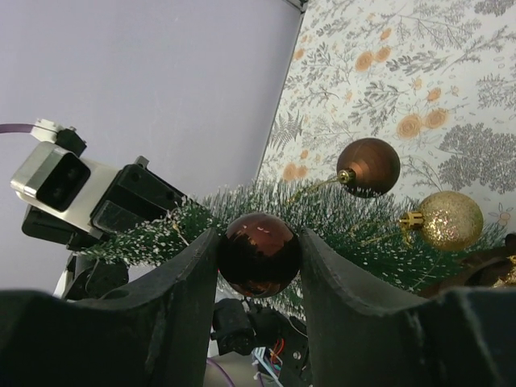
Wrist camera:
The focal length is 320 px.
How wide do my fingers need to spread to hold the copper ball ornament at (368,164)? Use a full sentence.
The width of the copper ball ornament at (368,164) is 4.7 cm.
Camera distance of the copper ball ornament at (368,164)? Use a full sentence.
The range from the camera to the copper ball ornament at (368,164) is 23.6 cm.
